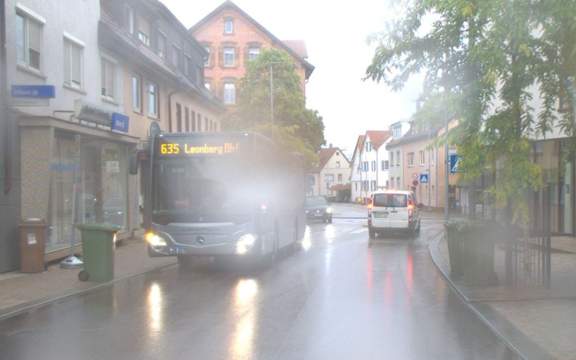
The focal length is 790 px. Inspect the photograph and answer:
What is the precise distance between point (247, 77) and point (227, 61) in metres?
4.94

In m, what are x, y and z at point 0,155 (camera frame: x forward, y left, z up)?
(16.40, 5.74, 0.47)

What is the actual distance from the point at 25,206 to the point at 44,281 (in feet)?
8.98

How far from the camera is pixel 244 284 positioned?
681 inches

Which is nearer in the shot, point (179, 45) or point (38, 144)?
point (38, 144)

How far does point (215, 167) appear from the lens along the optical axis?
17624mm

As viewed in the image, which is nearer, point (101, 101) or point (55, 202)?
point (55, 202)

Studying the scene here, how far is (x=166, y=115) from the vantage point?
33.9 metres

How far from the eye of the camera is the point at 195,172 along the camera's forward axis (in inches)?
697

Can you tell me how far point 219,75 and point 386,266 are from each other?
136ft

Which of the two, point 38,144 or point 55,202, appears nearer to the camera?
point 38,144

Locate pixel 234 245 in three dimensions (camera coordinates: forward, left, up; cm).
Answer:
(1727, 115, -135)

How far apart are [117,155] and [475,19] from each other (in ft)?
50.5

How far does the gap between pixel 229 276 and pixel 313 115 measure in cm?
4578

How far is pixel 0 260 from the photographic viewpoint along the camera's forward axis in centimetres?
1638

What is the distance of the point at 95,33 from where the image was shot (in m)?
23.9

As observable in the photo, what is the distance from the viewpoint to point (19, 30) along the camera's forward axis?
20288 mm

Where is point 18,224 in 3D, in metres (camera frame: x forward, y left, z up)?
(17.00, 5.60, -0.89)

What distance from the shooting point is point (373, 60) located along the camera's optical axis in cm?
1282

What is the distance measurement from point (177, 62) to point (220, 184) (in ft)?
76.1

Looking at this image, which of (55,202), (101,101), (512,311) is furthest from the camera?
(101,101)

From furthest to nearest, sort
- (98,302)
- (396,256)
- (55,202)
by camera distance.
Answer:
(396,256) > (55,202) > (98,302)

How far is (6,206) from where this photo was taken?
16.6 metres
